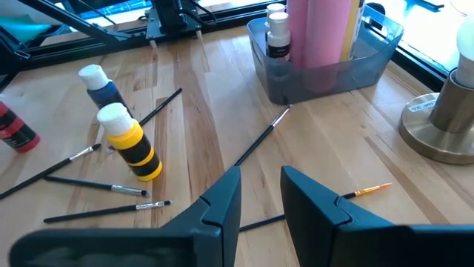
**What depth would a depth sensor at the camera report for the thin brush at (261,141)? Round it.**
31 centimetres

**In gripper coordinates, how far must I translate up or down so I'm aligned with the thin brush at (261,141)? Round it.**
down 6 centimetres

